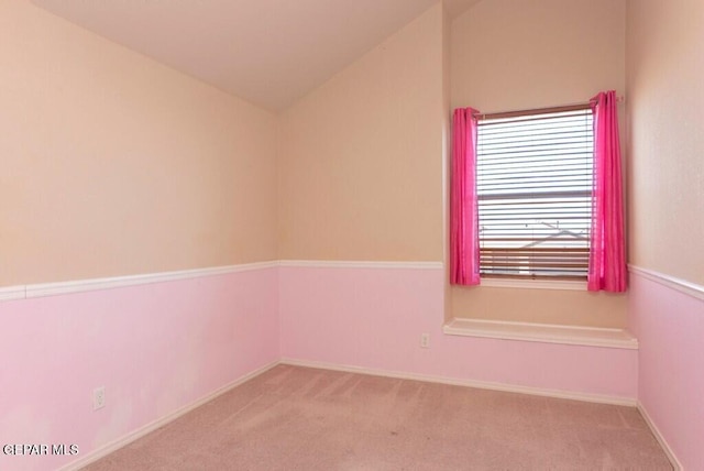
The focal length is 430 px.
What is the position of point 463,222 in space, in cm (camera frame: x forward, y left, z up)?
(365, -94, 11)

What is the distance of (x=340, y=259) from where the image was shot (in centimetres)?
385

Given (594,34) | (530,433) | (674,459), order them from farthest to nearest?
1. (594,34)
2. (530,433)
3. (674,459)

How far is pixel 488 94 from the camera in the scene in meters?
3.76

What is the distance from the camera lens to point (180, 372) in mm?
2936

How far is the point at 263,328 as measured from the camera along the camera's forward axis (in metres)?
3.84

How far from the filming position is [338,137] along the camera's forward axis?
384 centimetres

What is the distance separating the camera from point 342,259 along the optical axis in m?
3.84

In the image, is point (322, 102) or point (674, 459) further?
point (322, 102)

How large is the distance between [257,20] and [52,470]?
9.15 feet

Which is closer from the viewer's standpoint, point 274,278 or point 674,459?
point 674,459

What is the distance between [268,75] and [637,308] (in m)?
3.23

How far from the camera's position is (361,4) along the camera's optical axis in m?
3.13

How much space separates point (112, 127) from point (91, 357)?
4.20 ft

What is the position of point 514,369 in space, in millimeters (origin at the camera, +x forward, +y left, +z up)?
(3318, -1241, -1022)

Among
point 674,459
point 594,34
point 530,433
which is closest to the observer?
point 674,459

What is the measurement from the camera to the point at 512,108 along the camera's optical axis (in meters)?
3.68

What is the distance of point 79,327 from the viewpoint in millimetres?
2273

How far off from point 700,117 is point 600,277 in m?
1.72

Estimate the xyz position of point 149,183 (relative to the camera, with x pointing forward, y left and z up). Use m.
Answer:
(2.71, 1.27, 0.33)

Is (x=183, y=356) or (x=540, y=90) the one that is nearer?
(x=183, y=356)

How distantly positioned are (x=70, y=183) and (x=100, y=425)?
1.32m

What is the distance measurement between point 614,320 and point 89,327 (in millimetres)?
3654
